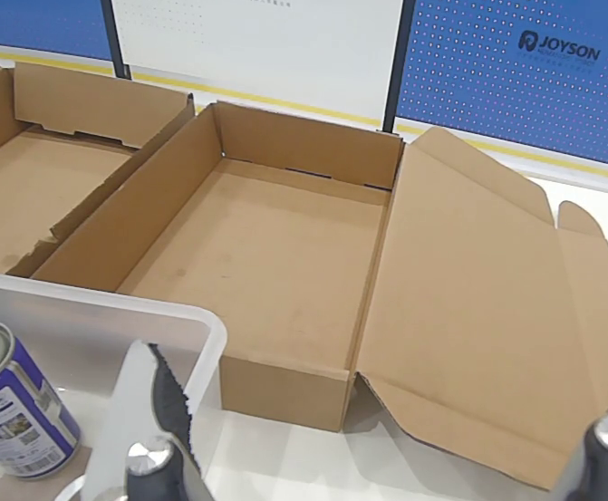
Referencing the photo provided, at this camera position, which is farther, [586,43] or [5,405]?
[586,43]

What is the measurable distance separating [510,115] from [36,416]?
2477 millimetres

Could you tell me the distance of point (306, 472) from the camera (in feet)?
0.87

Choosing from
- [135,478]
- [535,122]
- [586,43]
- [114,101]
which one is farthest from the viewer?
[535,122]

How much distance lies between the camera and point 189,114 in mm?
515

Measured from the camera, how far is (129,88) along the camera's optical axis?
52.1 centimetres

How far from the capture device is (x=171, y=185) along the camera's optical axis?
17.90 inches

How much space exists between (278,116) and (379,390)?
355 mm

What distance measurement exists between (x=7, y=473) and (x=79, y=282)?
0.13 m

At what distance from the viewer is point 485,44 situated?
2100 millimetres

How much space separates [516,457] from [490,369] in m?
0.07

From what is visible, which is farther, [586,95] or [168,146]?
[586,95]

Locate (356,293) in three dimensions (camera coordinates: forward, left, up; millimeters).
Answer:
(386, -47, -38)

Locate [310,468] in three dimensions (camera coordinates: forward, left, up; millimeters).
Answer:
(267, -3, -140)

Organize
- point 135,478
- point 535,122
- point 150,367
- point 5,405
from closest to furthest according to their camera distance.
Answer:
point 135,478, point 150,367, point 5,405, point 535,122

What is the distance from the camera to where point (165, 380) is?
10.3 cm

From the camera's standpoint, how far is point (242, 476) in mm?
263

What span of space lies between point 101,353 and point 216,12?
8.128ft

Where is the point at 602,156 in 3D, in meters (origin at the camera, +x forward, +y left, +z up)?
(2.189, -1.606, 0.535)

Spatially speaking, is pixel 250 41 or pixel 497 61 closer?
pixel 497 61

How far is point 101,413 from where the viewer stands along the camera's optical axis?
0.30 metres

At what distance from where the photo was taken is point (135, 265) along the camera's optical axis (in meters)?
0.41

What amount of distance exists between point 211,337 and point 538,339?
256mm
